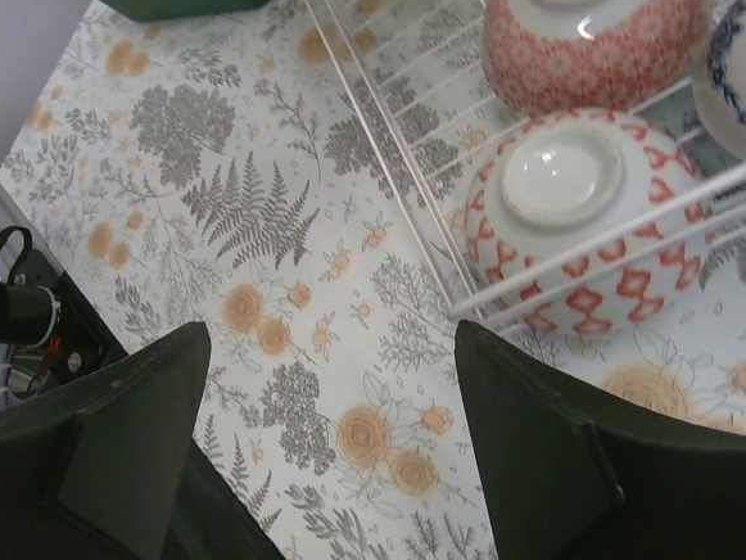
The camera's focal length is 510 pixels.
| the red-and-white patterned bowl at (587,30) left/right from fingers | Right by 12 cm. |
| approach-axis distance from the gripper tips to the red-and-white patterned bowl at (587,30) | 16 cm. |
